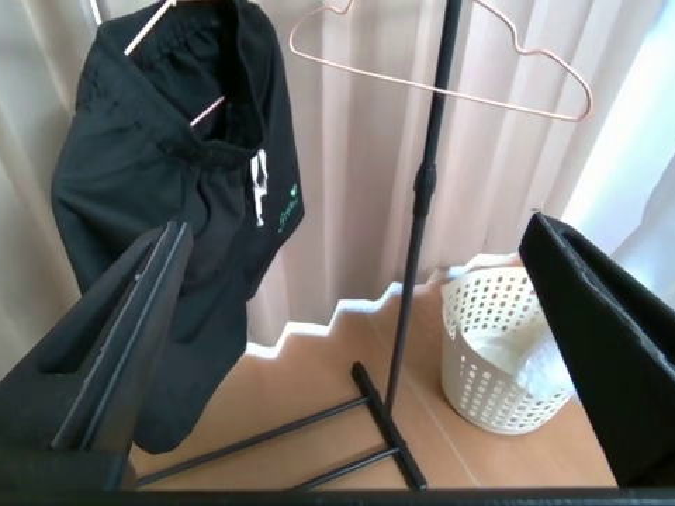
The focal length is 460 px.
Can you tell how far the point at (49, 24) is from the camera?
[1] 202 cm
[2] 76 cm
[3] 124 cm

[2] 76 cm

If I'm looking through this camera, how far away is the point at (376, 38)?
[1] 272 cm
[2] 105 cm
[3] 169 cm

[2] 105 cm

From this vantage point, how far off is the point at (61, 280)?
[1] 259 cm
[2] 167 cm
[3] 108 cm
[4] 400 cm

[3] 108 cm

